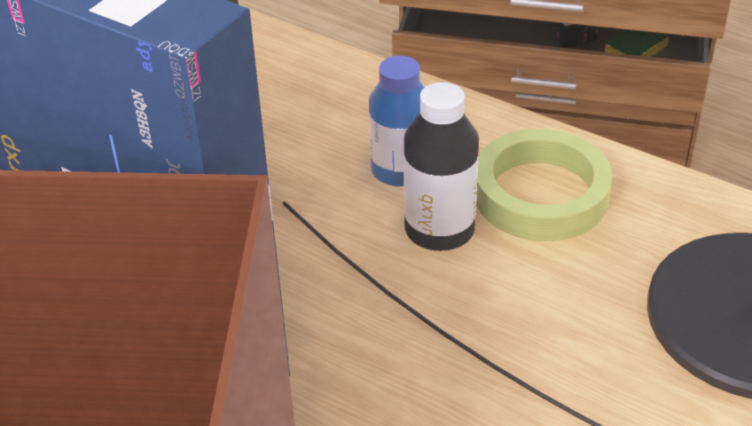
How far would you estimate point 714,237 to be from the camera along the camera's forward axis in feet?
2.778

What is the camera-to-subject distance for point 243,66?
0.600 meters

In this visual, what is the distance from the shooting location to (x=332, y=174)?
3.048ft

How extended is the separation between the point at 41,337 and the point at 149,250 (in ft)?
0.340

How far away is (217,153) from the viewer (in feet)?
1.995

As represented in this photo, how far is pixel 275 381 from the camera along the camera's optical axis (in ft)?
2.089

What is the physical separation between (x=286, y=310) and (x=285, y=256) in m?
0.053

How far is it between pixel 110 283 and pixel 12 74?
12.7 centimetres

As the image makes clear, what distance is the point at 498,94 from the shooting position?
2288 mm

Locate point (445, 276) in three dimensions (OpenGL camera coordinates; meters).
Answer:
(0.050, -0.045, -0.843)

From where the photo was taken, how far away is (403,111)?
0.870 metres

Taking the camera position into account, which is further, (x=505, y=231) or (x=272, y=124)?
(x=272, y=124)

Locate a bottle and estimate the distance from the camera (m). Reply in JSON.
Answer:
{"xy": [393, 116], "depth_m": 0.872}

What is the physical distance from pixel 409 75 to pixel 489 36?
1450 mm

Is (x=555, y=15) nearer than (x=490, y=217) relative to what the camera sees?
No

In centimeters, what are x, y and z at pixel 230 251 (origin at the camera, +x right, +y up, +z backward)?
(-7.7, -2.0, -62.3)

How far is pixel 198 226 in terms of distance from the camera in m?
0.612
